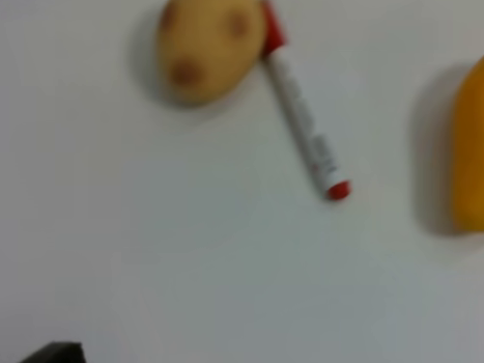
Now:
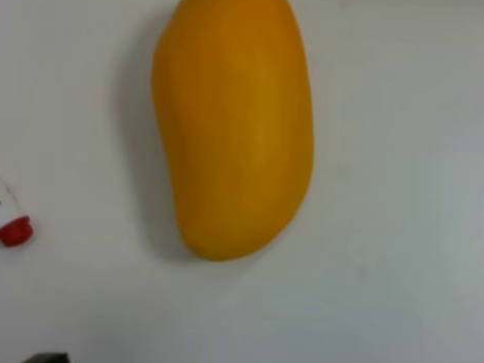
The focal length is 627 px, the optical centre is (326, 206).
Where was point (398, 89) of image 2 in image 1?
out of view
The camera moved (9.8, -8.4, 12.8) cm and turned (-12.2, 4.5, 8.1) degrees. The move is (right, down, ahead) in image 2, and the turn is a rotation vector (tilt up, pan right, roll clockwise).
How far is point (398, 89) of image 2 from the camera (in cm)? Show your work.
Match in image 1: out of view, so can't triangulate
Depth ≈ 31.0 cm
